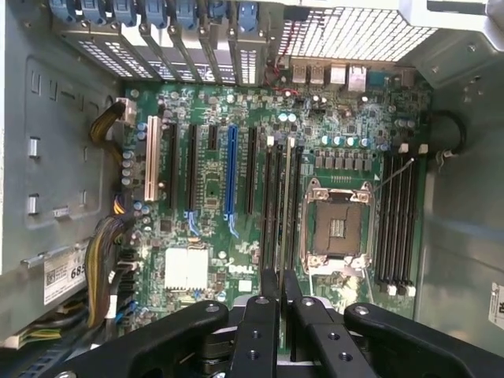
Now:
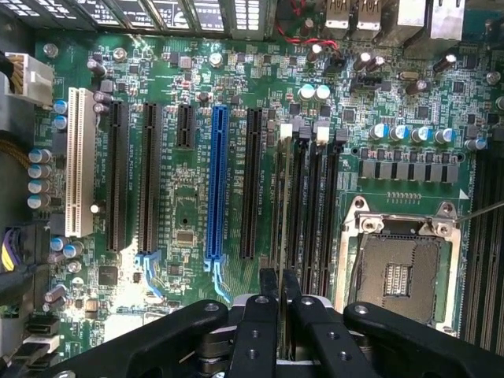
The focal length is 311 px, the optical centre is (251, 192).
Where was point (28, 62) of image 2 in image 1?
[128, 103]
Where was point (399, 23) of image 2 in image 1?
[331, 81]
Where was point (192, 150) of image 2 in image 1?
[216, 151]
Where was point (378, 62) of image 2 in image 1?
[323, 101]
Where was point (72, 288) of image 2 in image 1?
[144, 233]
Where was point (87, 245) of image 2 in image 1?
[154, 207]
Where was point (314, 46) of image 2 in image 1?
[286, 92]
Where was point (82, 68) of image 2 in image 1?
[152, 103]
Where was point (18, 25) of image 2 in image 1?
[118, 80]
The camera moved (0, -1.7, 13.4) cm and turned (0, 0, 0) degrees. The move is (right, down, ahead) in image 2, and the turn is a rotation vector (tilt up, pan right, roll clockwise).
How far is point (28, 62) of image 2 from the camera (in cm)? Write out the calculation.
In image 1: (128, 103)
Lens distortion: small
With the camera's turn undone = (128, 103) rotated by (0, 0, 0) degrees = (128, 103)
Shift in x = 128 - 28 = 100 px
Pixels from centre = 128 - 251 = -123 px
Depth = (focal length × move right - pixels from centre × move ahead) / shift = (311 × 0 - (-123) × 13.4) / 100 = (0 - (-1648.2)) / 100 = 1648.2 / 100 = 16.5 cm
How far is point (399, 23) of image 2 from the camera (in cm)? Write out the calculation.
In image 1: (331, 81)
Lens distortion: small
With the camera's turn undone = (331, 81) rotated by (0, 0, 0) degrees = (331, 81)
Shift in x = 331 - 399 = -68 px
Pixels from centre = 331 - 251 = 80 px
Depth = (focal length × move right - pixels from centre × move ahead) / shift = (311 × 0 - 80 × 13.4) / (-68) = (0 - 1072) / (-68) = -1072 / (-68) = 15.8 cm
